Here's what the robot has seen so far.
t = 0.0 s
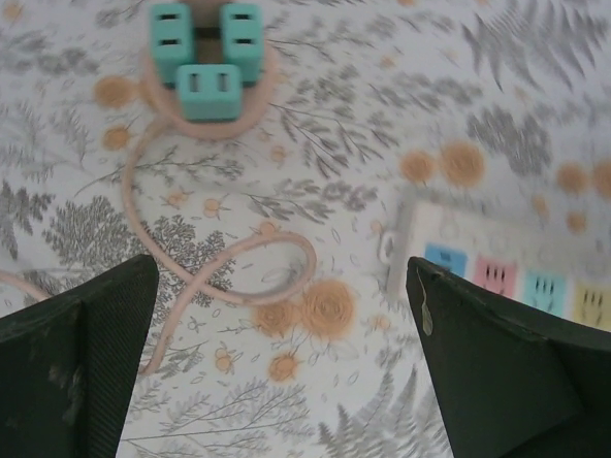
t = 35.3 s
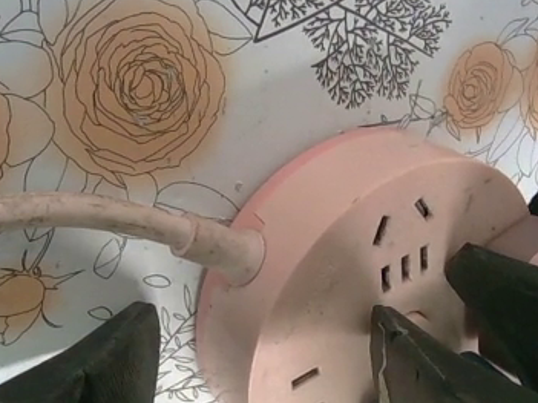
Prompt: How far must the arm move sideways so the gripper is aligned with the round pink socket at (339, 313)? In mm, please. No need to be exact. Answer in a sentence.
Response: The lateral move that lines the hand up with the round pink socket at (339, 313) is 19 millimetres right.

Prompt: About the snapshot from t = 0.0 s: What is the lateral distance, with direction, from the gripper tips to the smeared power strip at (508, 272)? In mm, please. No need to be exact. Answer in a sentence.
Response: Compared with the fingertips, the smeared power strip at (508, 272) sits off to the side by 176 millimetres right.

